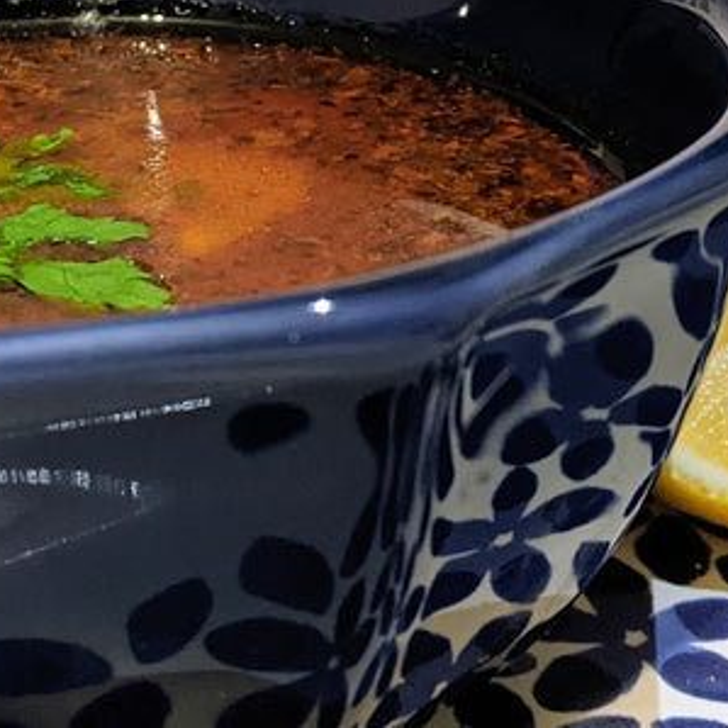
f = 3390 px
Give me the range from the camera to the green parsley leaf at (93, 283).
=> 41.1 cm
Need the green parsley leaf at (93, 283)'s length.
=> 1.9 cm
